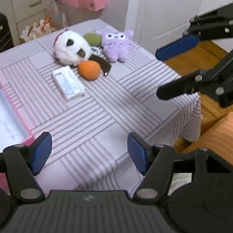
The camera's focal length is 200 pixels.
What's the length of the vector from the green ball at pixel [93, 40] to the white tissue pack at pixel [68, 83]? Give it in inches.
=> 6.1
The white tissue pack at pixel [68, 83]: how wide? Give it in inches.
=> 1.8
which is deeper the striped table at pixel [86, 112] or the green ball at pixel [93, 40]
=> green ball
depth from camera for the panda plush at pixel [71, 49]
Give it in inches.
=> 16.7
